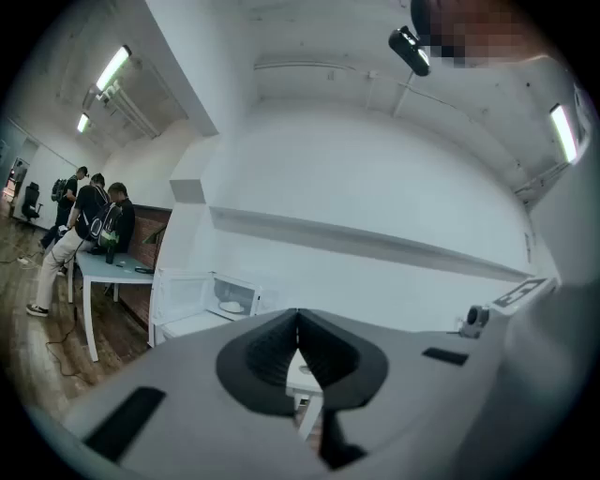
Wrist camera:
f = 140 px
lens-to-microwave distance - 0.968 metres
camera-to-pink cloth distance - not in view
